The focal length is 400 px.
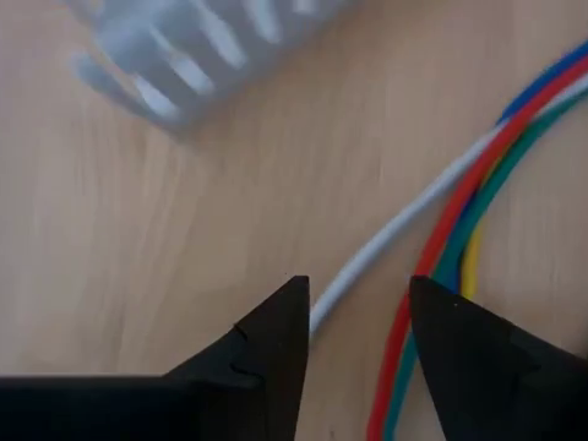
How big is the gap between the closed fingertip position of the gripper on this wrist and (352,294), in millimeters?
24

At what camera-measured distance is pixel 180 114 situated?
0.149 meters

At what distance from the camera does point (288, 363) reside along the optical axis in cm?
7.4

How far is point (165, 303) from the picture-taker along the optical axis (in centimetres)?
14.5

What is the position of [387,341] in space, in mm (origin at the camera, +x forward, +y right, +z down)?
(127, 31, 39)

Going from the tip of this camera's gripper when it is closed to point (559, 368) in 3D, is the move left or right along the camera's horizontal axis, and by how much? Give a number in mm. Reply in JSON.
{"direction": "right", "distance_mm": 20}

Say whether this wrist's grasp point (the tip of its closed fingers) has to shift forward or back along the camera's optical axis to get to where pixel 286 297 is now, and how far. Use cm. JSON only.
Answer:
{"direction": "back", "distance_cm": 1.8}

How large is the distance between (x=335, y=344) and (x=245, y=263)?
0.136 feet

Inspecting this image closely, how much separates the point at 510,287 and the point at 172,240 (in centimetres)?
11.7

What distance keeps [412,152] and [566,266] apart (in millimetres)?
62

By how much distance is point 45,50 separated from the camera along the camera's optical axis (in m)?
0.168

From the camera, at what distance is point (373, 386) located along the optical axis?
127 millimetres

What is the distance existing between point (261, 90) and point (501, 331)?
0.115 metres

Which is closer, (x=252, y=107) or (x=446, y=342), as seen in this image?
(x=446, y=342)

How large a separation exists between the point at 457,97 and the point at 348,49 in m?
0.043

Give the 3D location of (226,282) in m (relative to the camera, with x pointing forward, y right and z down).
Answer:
(0.142, -0.024, 0.022)

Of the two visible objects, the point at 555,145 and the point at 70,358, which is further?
the point at 70,358

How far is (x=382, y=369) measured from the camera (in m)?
0.125

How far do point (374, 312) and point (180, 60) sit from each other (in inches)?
4.43

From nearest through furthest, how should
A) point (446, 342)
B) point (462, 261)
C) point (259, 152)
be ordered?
point (446, 342)
point (462, 261)
point (259, 152)

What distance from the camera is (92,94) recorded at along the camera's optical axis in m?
0.161

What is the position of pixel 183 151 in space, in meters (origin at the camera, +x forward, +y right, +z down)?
(0.151, -0.041, -0.026)

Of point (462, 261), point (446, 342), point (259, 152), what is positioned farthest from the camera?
point (259, 152)

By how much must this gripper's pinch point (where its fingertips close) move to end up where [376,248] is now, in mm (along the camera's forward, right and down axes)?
(23, 8, -11)

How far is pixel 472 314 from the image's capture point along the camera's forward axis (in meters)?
0.077

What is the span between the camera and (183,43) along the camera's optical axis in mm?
132
